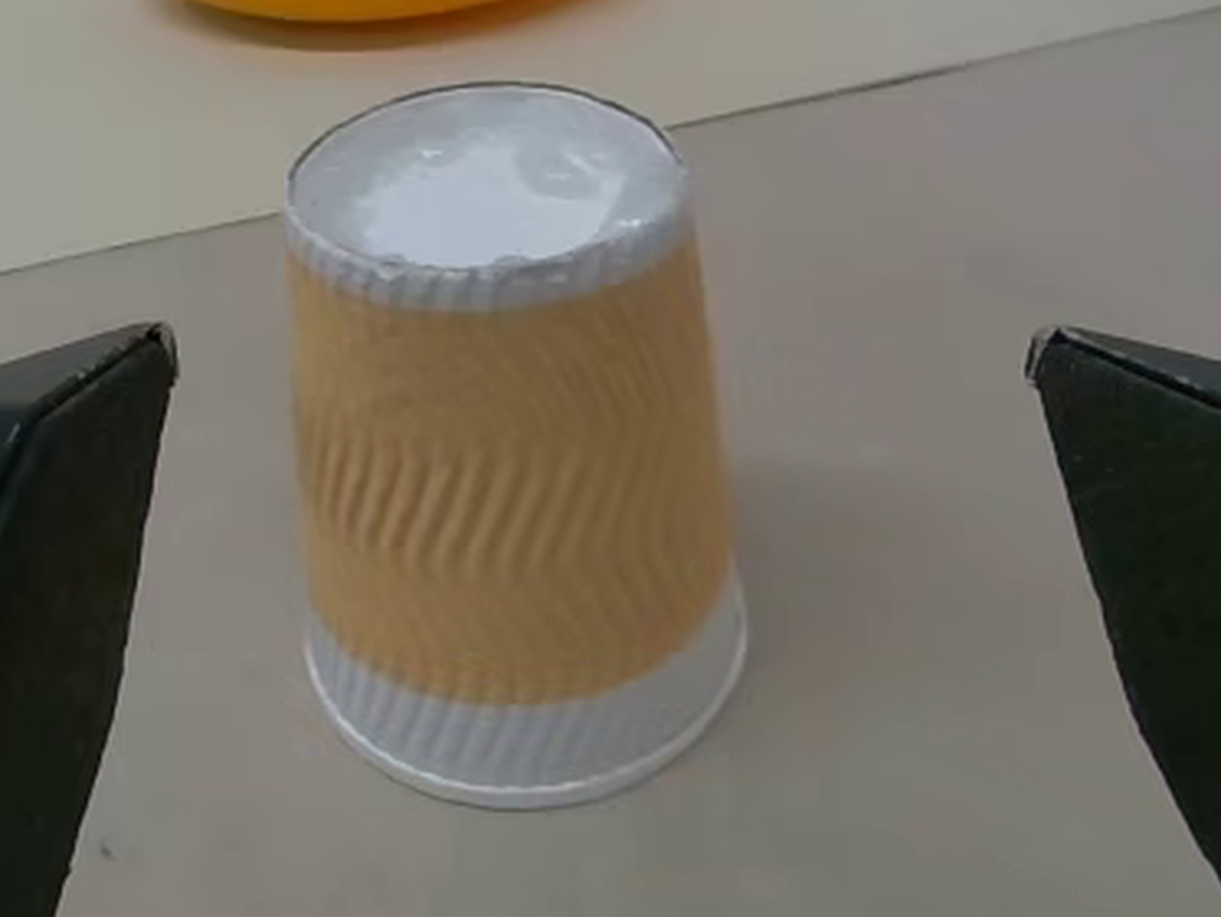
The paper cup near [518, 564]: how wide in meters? about 0.057 m
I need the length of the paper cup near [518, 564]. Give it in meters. about 0.102 m
